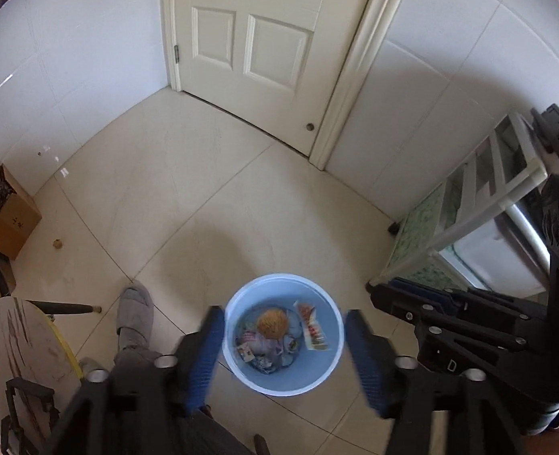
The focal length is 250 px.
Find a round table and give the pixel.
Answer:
(22, 351)

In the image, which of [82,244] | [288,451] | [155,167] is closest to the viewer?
[288,451]

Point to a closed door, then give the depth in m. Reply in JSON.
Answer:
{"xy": [255, 41], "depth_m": 0.782}

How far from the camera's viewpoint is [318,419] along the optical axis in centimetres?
64.7

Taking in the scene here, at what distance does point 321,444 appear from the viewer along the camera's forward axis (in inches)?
23.83

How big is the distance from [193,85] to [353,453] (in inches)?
69.03

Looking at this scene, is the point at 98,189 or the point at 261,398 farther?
the point at 98,189

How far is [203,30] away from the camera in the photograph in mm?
835

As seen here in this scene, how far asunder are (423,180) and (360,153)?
0.265 m

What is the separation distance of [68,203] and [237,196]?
0.755 metres

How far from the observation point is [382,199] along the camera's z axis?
1.026 meters

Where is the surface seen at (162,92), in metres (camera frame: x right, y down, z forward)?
(-0.644, -0.751, 1.163)

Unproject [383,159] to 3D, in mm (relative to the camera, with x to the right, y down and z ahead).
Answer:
(387, -260, 881)

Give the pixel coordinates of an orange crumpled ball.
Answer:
(272, 322)

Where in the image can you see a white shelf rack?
(484, 210)

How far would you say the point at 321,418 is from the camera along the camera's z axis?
0.648 metres

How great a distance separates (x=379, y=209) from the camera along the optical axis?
1045 mm

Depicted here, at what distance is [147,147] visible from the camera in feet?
3.237

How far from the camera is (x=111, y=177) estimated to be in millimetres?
901

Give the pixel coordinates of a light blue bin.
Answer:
(239, 375)

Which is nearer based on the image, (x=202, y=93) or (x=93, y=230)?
(x=93, y=230)

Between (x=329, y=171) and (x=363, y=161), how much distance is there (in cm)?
17.3
